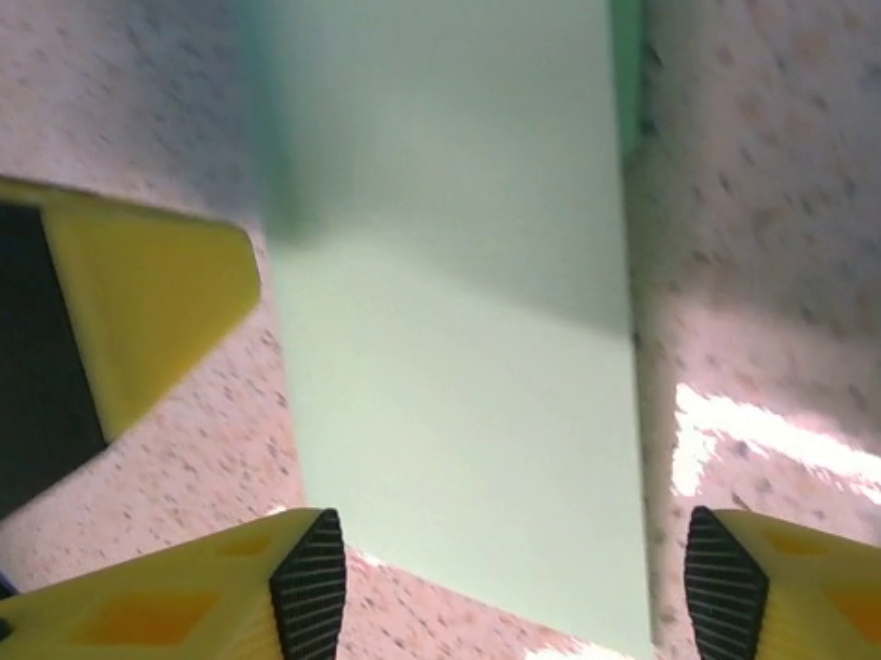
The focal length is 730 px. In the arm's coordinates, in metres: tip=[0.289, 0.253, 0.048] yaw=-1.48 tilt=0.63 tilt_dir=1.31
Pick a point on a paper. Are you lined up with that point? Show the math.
Paper: pixel (447, 192)
Spot straight below the gripper: (650, 422)
Error right in the image ≈ -0.042 m
Error up in the image ≈ 0.037 m
Image right, in the arm's axes = (cos(yaw), sin(yaw)) = (cos(-1.48), sin(-1.48)) = (0.091, -0.996)
Image up, in the arm's axes = (-sin(yaw), cos(yaw)) = (0.996, 0.091)
Move = error right × image right + error up × image up = -0.042 × (0.091, -0.996) + 0.037 × (0.996, 0.091) = (0.033, 0.045) m
New position = tip + move = (0.289, 0.253) + (0.033, 0.045) = (0.322, 0.298) m
Distance to move = √(0.033² + 0.045²) = 0.056 m
Lined up (within 0.02 m)? 0.056 ≥ 0.02, so no
